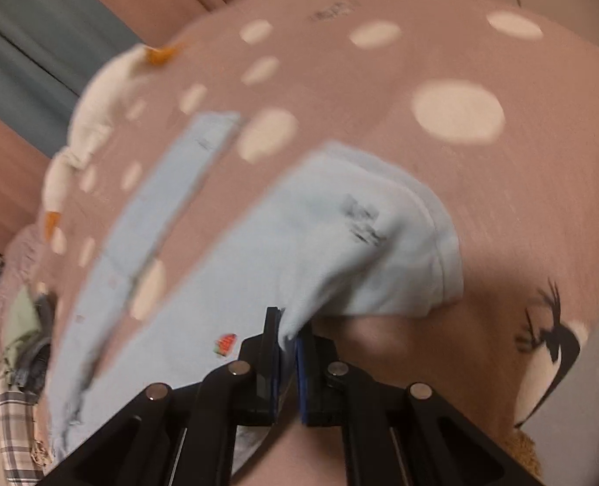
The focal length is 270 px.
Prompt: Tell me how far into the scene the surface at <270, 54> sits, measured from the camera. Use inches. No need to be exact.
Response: 15 inches

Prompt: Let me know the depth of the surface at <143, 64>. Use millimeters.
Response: 530 millimeters

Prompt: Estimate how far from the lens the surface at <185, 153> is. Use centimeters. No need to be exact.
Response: 32 centimeters

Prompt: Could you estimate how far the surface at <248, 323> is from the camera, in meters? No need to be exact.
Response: 0.15 meters

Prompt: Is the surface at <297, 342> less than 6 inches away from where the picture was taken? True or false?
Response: true

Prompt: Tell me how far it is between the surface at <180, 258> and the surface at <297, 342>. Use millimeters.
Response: 182 millimeters

